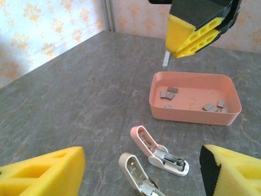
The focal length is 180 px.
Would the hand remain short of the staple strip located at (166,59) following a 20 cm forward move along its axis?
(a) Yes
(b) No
(b) No
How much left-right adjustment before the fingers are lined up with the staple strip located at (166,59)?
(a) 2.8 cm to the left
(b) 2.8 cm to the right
(b) 2.8 cm to the right
